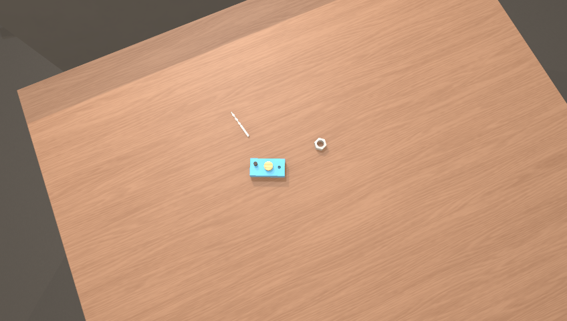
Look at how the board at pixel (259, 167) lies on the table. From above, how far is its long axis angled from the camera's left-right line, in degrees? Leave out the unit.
1
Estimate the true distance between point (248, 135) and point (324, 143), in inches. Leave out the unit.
5.4
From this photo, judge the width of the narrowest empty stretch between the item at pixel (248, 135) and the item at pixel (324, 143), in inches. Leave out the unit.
4.6
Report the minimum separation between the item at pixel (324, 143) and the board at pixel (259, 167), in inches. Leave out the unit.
2.3
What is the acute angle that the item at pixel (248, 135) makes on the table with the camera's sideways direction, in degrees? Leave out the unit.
55
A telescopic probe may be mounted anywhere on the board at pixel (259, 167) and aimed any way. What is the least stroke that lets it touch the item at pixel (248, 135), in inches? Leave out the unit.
1.7
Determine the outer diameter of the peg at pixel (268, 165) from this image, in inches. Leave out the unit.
0.6
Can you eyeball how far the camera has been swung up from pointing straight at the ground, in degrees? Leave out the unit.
12
